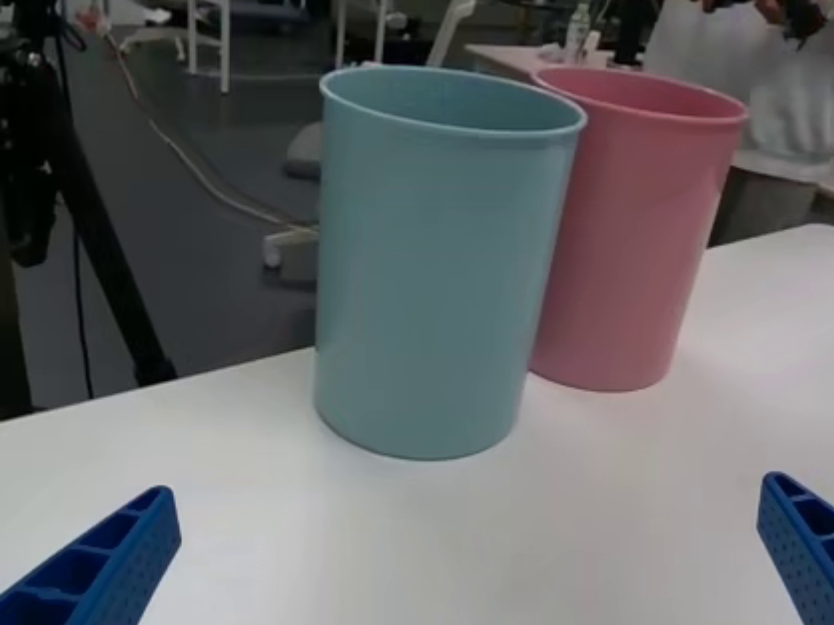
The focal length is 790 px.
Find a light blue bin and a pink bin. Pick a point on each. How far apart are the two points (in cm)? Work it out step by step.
Light blue bin: pixel (437, 226), depth ≈ 38.6 cm
Pink bin: pixel (647, 178), depth ≈ 48.7 cm
Gap in the image plane ≈ 13.0 cm
Depth gap = 48.7 - 38.6 = 10.1 cm
Total distance = √(gap in the image plane² + depth gap²) = √(13.0² + 10.1²) = 16.5 cm
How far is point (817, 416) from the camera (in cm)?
58.0
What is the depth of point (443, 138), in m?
0.360
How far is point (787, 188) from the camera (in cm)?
119.6
